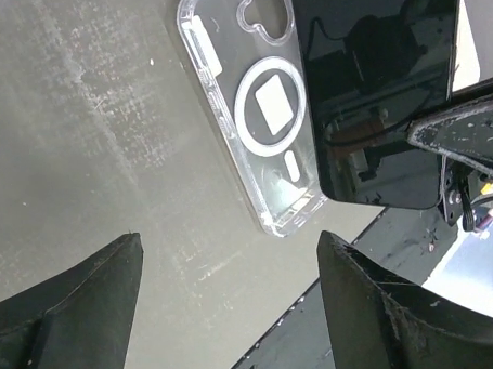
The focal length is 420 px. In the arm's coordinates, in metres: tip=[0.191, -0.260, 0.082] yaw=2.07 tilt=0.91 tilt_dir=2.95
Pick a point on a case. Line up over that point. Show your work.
Case: at (253, 92)
Where the gripper would land: (137, 206)
Gap right in the picture ~ 0.071 m
Gap up in the picture ~ 0.053 m
Picture right, in the arm's axes = (cos(yaw), sin(yaw)) = (cos(2.07), sin(2.07)) = (-0.479, 0.878)
Picture up, in the arm's axes = (-sin(yaw), cos(yaw)) = (-0.878, -0.479)
Move = gap right * picture right + gap up * picture up = 0.071 * (-0.479, 0.878) + 0.053 * (-0.878, -0.479) = (-0.081, 0.037) m
Target = tip + move = (0.191, -0.260) + (-0.081, 0.037) = (0.110, -0.223) m
Length of the move = sqrt((-0.081)**2 + 0.037**2) = 0.089 m
Lined up to begin with (within 0.02 m)? 0.089 >= 0.02, so no
